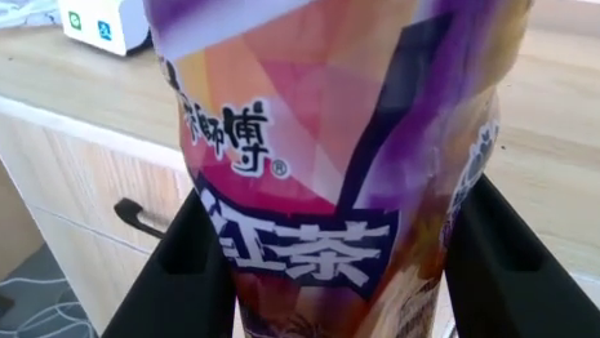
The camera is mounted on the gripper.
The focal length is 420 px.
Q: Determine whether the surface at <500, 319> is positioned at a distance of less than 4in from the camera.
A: yes
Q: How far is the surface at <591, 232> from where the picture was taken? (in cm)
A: 25.3cm
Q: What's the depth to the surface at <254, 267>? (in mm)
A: 81mm
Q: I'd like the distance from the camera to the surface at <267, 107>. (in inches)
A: 2.4in
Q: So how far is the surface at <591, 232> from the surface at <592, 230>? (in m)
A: 0.003m
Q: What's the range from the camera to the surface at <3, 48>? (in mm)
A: 448mm
